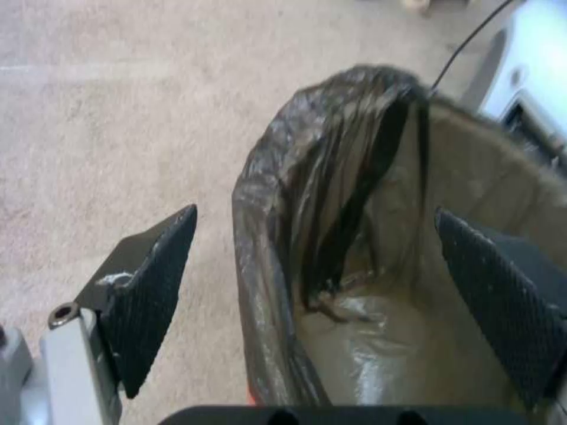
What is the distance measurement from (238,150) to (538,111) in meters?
0.50

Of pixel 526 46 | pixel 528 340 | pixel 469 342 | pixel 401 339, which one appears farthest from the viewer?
pixel 526 46

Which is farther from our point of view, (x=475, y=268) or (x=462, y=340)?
(x=462, y=340)

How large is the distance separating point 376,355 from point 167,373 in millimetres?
247

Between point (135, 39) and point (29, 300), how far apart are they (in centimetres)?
48.2

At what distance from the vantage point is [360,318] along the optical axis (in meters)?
0.36

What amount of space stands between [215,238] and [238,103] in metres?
0.26

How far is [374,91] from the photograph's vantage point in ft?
0.72

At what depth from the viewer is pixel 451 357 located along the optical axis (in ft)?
1.00

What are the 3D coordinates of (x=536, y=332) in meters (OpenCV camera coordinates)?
(0.067, 0.023, 0.076)

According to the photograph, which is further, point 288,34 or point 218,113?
point 288,34

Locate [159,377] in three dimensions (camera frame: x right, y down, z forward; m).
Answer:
(-0.144, 0.142, 0.336)

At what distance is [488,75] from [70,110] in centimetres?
81.1

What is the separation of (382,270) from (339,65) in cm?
51.3

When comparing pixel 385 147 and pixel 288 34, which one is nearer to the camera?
pixel 385 147

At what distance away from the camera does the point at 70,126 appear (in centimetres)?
49.6

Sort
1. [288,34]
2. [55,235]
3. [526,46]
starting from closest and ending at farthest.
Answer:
[55,235], [526,46], [288,34]

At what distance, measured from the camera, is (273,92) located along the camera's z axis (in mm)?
636

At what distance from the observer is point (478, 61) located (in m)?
0.86

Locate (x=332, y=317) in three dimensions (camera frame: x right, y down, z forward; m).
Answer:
(0.063, 0.097, 0.366)

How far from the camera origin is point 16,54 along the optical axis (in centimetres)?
56.2

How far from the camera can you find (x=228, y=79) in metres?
0.63

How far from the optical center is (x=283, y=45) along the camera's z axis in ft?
2.43
